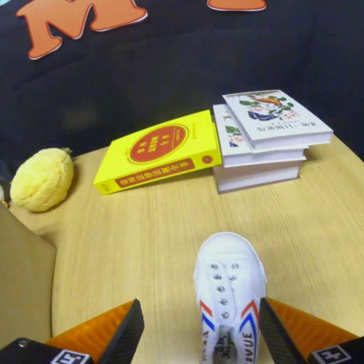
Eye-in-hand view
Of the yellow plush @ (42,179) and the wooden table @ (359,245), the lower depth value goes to the wooden table.
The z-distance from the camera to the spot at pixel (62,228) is 0.437 meters.
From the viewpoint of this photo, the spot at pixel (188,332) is 0.222 meters away.
